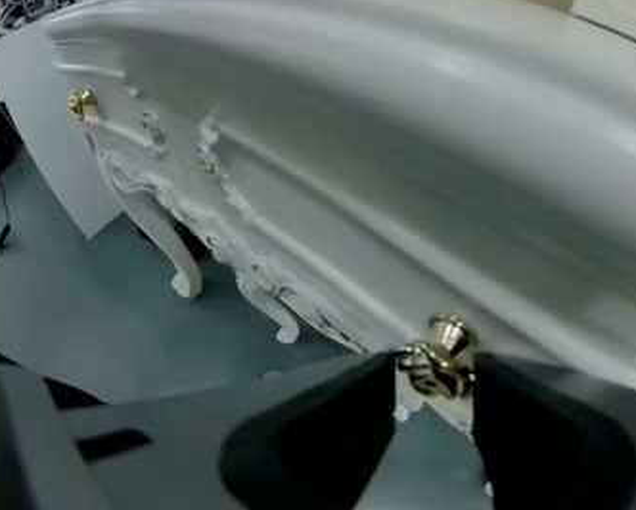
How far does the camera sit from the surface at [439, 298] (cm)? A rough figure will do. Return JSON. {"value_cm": 9}
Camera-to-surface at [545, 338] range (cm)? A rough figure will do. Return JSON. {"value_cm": 6}
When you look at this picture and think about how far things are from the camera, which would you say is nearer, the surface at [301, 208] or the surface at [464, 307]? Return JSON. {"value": "surface at [464, 307]"}
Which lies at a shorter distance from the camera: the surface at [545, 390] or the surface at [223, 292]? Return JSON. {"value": "surface at [545, 390]"}
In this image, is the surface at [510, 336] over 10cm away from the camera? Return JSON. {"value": false}
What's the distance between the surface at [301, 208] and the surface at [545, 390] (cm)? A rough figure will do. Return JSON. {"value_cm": 10}
